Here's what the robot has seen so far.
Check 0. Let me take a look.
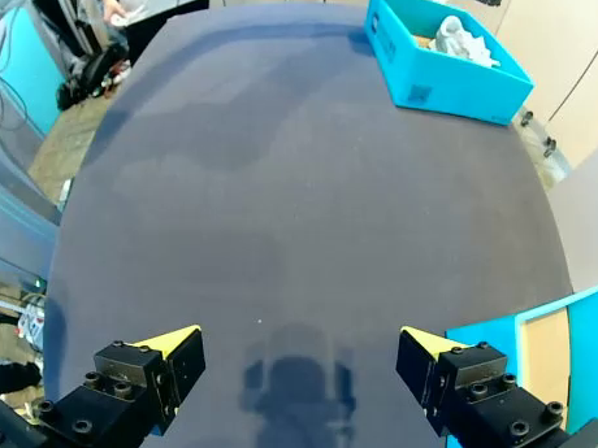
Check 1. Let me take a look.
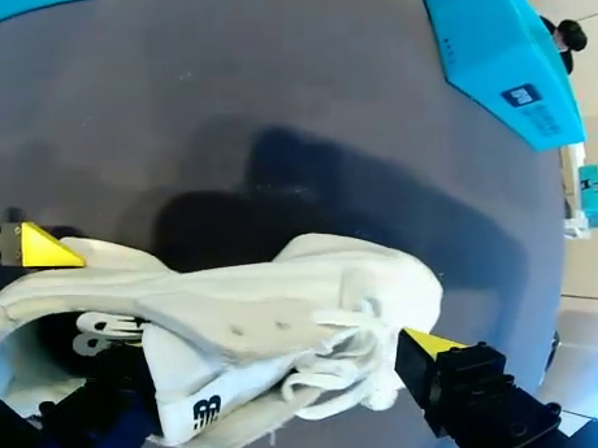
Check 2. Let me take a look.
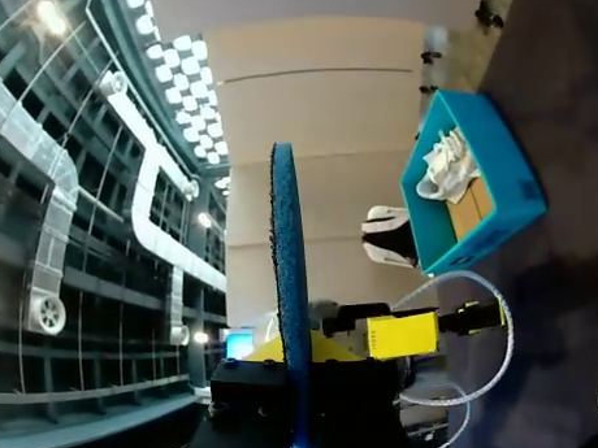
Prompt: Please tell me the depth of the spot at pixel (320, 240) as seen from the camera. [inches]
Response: 84.3 in.

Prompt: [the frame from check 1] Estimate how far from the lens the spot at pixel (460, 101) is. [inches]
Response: 11.6 in.

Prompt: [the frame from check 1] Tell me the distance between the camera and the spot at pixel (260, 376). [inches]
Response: 3.5 in.

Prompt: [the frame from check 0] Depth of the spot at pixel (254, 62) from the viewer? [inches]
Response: 21.0 in.

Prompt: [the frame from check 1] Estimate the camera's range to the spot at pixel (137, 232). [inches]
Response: 6.1 in.

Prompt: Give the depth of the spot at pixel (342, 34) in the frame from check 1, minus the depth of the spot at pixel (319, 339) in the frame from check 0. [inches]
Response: -3.4 in.

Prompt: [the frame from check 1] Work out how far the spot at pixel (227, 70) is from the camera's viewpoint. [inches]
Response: 7.1 in.

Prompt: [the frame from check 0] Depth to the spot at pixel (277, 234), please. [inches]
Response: 14.4 in.

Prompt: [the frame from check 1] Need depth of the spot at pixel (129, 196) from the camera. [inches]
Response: 6.1 in.

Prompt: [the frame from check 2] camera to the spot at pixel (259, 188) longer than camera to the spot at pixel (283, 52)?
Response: Yes.

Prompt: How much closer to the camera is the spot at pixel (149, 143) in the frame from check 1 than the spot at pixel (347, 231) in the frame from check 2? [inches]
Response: 78.6 in.

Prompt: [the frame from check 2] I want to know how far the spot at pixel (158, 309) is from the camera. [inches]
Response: 283.9 in.

